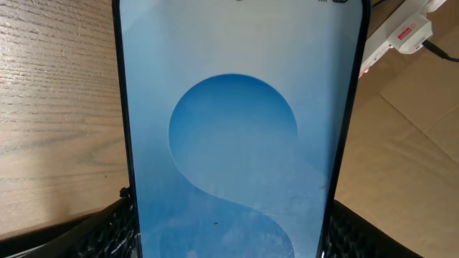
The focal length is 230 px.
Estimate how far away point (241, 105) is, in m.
0.075
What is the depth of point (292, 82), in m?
0.071
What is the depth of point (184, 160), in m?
0.081
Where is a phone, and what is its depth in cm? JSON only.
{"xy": [238, 67], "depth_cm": 7.1}
